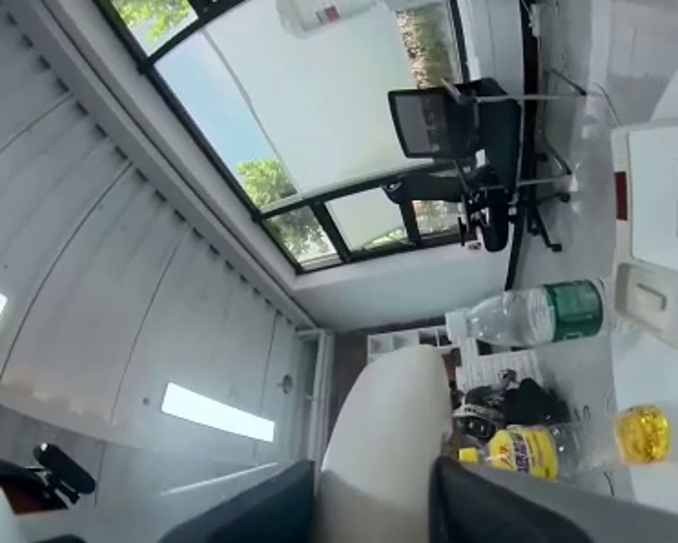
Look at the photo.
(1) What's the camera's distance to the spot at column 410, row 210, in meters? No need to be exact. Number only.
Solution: 2.72
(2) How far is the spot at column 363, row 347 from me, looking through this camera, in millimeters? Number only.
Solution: 3797
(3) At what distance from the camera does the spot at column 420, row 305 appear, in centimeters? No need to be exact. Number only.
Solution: 341
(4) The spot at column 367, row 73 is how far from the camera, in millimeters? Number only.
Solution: 1862
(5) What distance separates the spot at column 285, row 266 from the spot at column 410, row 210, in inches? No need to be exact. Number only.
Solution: 64
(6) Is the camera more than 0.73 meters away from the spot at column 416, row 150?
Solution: yes
